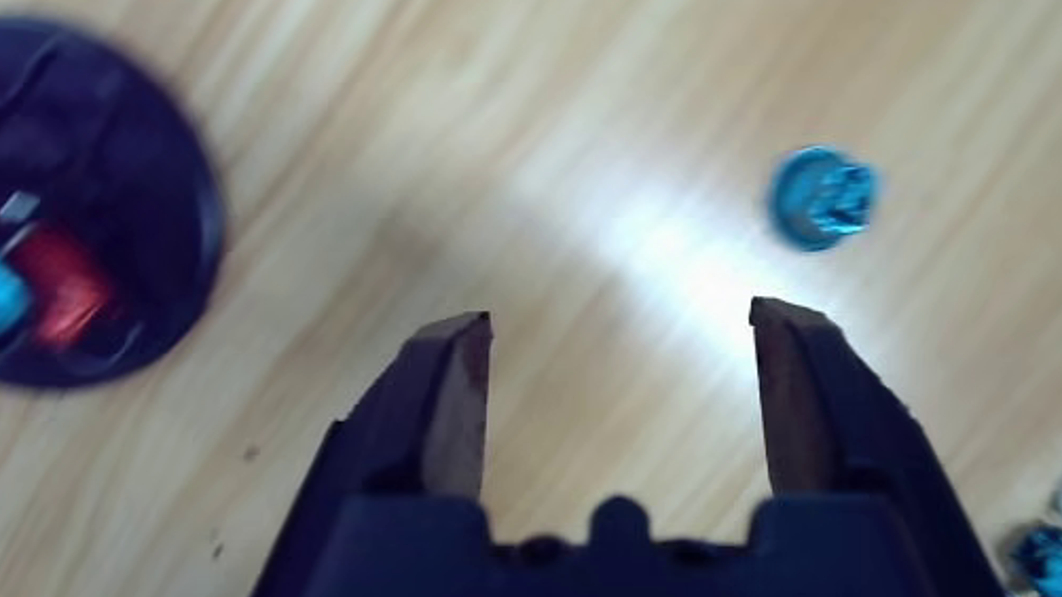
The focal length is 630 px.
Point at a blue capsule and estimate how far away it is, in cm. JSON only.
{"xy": [826, 200], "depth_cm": 19.8}
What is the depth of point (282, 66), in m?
0.194
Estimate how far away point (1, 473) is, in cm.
20.6
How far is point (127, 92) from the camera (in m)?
0.183
